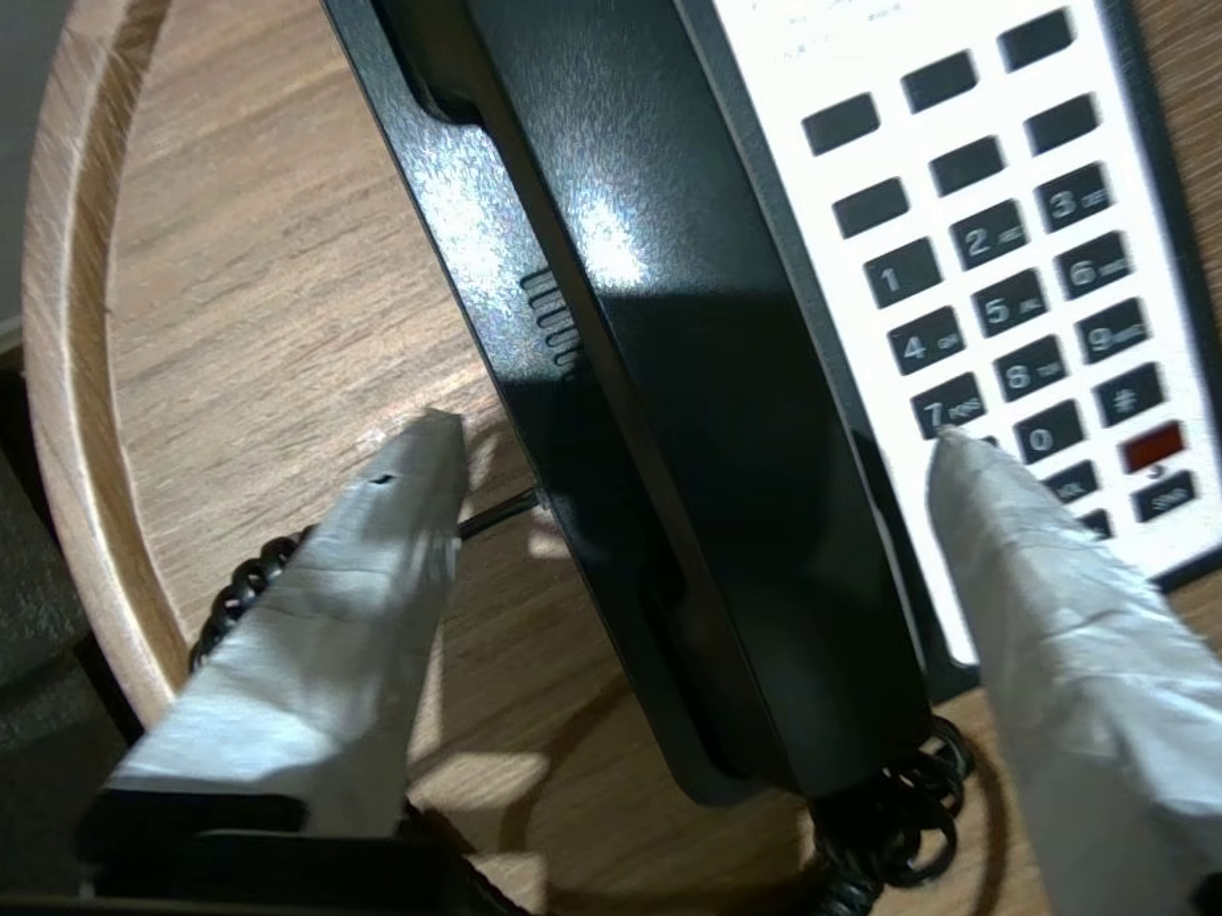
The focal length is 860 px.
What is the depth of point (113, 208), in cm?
20.4
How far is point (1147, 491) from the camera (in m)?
0.20
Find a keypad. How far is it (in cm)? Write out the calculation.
Position in the image: (930, 339)
Endpoints: (895, 354), (957, 327)
Size in the image = √((957 − 895)² + (354 − 327)²) = 68 px
True size ≈ 1.5 cm
Depth = focal length × true size ÷ size in the image = 860 × 1.5 ÷ 68 = 19.0 cm
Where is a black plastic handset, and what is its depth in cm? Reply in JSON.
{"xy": [607, 213], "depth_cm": 14.7}
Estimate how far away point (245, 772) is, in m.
0.08
